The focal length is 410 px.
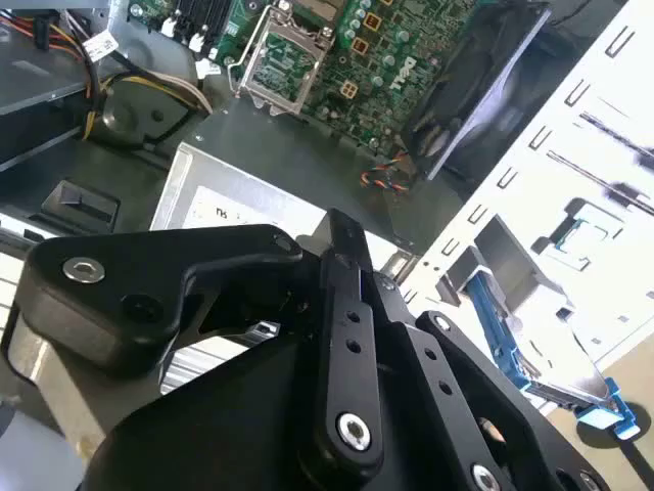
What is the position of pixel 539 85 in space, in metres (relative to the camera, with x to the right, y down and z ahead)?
(0.099, -0.074, 0.186)

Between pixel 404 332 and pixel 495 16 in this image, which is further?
pixel 495 16

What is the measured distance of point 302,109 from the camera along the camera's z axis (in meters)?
0.33

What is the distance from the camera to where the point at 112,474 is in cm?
4.9

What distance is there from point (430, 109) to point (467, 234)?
0.09 m

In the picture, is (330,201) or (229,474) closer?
(229,474)

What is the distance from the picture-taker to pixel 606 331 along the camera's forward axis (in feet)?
1.56

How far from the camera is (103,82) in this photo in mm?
304

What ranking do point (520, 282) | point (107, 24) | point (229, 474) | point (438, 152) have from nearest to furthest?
1. point (229, 474)
2. point (438, 152)
3. point (520, 282)
4. point (107, 24)

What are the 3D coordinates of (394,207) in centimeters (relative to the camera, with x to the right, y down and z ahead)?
(4.7, -2.6, 27.5)

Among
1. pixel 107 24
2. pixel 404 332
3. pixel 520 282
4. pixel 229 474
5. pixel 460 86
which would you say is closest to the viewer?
pixel 229 474

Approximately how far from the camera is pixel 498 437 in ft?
0.29

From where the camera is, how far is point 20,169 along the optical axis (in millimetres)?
273

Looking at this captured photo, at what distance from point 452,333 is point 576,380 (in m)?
0.27

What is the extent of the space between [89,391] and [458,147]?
190 millimetres

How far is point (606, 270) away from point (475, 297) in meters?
0.17

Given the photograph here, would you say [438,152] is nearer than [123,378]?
No

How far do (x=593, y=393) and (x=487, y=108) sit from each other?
252 millimetres

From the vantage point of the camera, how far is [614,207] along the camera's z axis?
377 mm

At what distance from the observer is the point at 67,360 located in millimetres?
66

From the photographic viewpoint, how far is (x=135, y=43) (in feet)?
1.03

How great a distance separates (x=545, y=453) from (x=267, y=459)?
0.185 ft

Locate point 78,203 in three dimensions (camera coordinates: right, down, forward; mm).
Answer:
(-138, -23, 223)
